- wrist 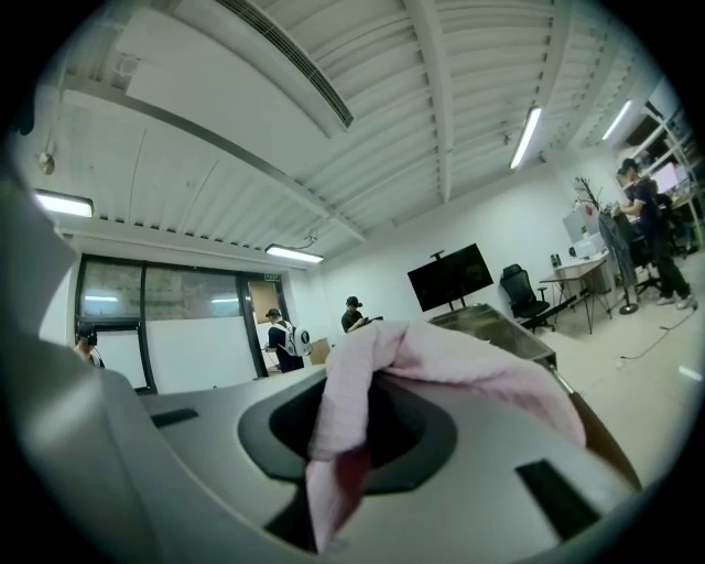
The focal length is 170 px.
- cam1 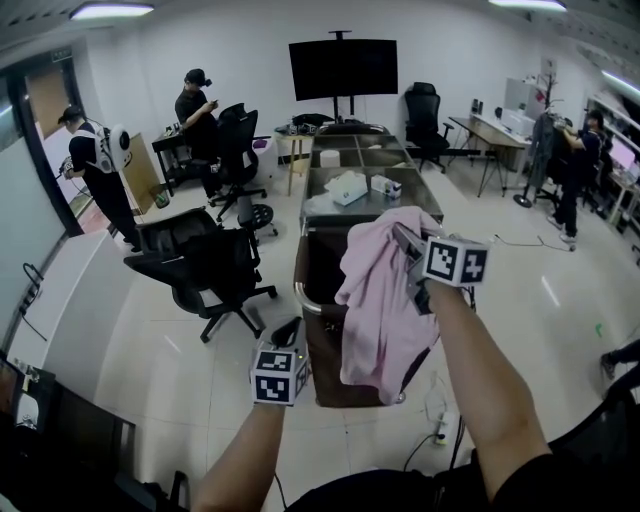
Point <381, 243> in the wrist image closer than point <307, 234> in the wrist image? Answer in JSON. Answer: {"estimate": false}
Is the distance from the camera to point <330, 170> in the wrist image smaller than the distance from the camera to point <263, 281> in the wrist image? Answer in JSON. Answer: {"estimate": true}
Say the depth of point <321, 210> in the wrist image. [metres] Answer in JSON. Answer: {"estimate_m": 2.18}
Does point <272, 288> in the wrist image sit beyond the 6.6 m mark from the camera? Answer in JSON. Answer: {"estimate": false}
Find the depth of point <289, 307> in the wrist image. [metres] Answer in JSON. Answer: {"estimate_m": 3.47}
